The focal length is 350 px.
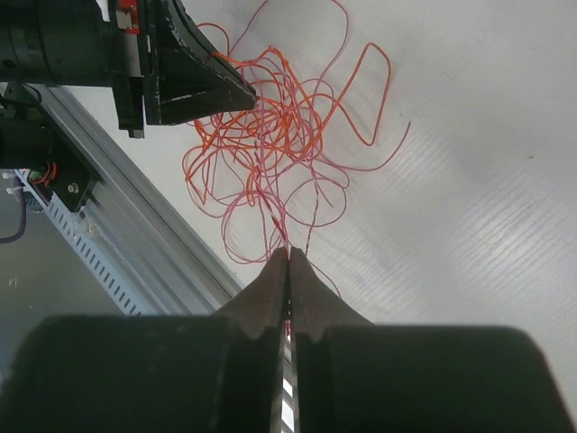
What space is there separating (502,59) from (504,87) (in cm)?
1.9

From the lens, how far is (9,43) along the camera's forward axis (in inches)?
7.25

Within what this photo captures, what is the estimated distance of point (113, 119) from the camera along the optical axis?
0.418 m

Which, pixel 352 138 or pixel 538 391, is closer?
pixel 538 391

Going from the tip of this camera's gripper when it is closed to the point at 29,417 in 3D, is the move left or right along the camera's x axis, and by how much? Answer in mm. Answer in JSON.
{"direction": "left", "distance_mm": 20}

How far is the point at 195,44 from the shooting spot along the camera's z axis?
0.753 feet

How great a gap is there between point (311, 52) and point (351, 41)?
0.118 feet

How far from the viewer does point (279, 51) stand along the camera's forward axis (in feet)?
1.056

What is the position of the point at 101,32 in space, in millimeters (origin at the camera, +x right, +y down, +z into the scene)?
(-99, -97, 182)

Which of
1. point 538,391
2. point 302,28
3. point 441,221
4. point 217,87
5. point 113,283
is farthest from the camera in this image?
point 113,283

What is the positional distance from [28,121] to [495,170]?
20.54 inches

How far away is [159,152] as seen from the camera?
39.4 cm

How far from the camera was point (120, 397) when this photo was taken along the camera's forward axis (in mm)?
29

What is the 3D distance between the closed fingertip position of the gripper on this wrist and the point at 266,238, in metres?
0.205

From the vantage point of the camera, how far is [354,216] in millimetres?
314

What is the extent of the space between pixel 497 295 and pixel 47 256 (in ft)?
1.872

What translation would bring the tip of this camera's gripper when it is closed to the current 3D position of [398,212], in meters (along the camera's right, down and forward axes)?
(0.093, -0.022, 0.149)

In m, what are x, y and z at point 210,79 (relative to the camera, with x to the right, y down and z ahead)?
(-0.057, -0.098, 0.250)

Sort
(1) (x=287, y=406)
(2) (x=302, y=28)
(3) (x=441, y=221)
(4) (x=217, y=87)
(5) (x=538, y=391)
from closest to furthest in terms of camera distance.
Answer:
(5) (x=538, y=391) → (4) (x=217, y=87) → (3) (x=441, y=221) → (2) (x=302, y=28) → (1) (x=287, y=406)

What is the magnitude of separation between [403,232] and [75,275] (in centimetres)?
44.7

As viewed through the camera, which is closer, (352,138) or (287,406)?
(352,138)

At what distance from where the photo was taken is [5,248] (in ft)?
1.794

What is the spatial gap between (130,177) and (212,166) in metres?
0.123

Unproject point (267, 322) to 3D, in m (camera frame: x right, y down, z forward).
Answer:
(-0.005, 0.023, 0.076)

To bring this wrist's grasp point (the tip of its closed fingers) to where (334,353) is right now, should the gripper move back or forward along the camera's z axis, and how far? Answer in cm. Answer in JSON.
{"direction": "back", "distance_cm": 11.6}

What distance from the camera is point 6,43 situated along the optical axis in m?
0.184
